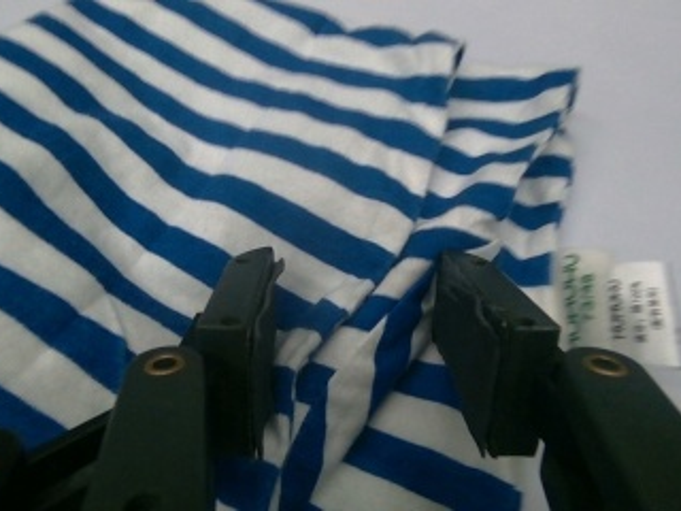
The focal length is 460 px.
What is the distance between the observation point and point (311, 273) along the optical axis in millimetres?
101

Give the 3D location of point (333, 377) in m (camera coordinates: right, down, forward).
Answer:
(-0.001, 0.023, 0.086)

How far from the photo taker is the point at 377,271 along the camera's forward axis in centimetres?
10.1

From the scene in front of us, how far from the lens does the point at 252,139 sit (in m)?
0.13

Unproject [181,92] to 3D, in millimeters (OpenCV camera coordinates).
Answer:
(-50, -51, 143)

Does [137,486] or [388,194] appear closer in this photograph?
[137,486]

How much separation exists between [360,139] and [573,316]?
0.07 metres

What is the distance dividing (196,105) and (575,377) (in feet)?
0.41

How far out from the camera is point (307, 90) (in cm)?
14.4

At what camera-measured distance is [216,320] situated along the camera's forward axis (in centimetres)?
7.0

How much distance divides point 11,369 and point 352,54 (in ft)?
0.43

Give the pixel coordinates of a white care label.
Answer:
(622, 305)

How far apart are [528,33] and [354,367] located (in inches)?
6.46

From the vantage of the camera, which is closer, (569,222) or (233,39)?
(569,222)

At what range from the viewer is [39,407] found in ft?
0.28

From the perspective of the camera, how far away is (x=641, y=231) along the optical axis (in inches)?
5.39

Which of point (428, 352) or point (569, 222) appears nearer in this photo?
point (428, 352)

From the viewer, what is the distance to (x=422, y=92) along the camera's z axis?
13.7 centimetres
